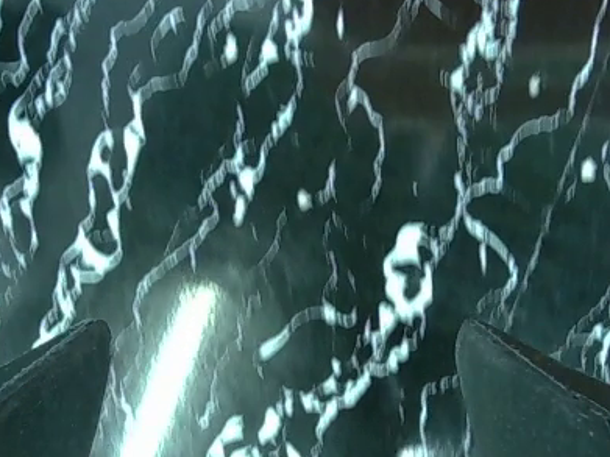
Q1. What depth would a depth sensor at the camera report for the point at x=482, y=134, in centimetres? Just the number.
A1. 30.3

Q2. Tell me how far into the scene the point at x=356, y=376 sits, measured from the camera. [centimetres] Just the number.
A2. 28.7

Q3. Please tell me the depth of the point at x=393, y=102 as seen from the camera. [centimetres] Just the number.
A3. 31.1

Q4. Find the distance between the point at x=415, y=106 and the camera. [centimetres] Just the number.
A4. 31.0

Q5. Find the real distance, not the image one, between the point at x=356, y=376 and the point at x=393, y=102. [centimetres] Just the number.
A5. 13.7

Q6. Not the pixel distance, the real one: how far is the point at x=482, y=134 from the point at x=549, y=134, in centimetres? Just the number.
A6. 3.2

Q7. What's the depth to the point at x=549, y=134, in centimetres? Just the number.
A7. 30.0

